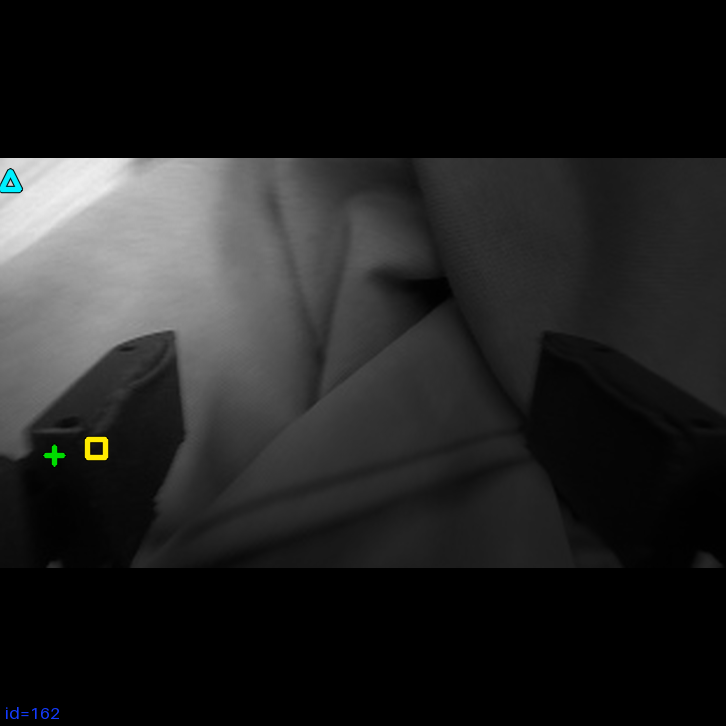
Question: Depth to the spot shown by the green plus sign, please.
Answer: approx. 6.6 cm

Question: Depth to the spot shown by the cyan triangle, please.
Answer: approx. 19.1 cm

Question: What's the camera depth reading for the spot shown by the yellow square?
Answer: approx. 6.6 cm

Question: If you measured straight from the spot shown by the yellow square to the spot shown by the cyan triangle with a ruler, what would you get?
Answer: approx. 18.4 cm

